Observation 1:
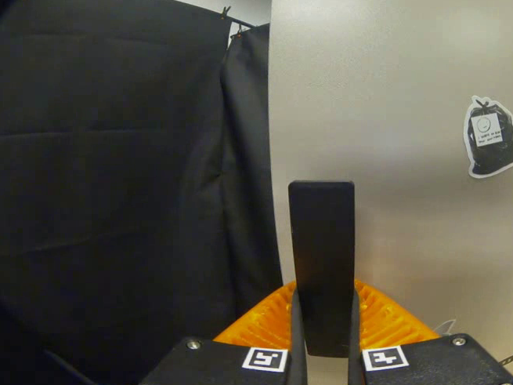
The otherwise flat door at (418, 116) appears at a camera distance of 12.3 centimetres.
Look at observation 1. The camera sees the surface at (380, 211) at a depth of 14.8 centimetres.
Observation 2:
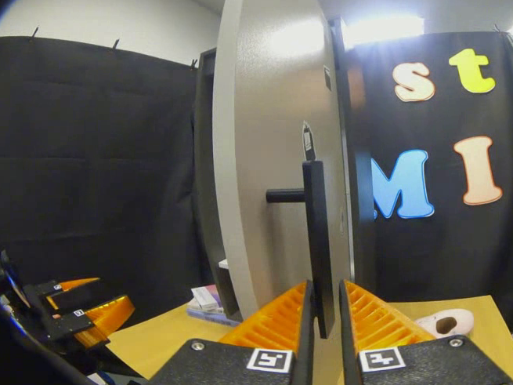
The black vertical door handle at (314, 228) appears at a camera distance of 13.7 centimetres.
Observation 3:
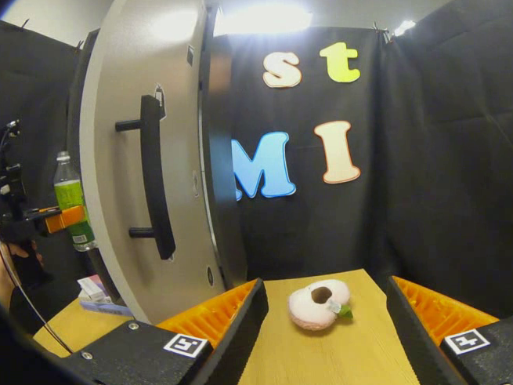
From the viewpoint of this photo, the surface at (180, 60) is 34.3 centimetres away.
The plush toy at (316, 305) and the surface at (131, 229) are 54.6 centimetres apart.
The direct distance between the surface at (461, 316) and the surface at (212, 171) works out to 47.3 centimetres.
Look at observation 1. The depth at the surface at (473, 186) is 11.3 centimetres.
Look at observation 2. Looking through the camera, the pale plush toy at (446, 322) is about 42.5 centimetres away.
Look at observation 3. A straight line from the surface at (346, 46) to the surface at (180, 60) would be 105.5 centimetres long.
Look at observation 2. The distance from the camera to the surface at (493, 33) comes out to 53.7 centimetres.
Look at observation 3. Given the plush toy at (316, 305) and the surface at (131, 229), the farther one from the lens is the plush toy at (316, 305).
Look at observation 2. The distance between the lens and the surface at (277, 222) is 16.7 centimetres.
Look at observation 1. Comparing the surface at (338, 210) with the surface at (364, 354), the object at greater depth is the surface at (338, 210).
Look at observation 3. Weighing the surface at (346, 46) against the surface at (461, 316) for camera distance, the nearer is the surface at (461, 316).
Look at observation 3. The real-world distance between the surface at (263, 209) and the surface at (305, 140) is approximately 37.3 centimetres.
